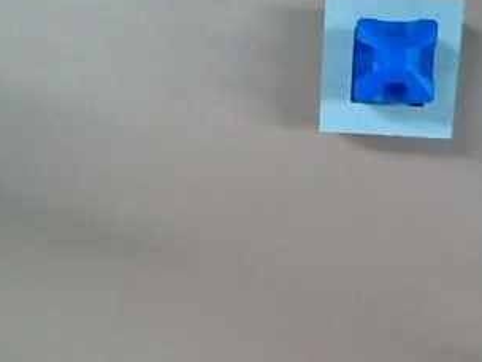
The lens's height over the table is 50.4 centimeters.
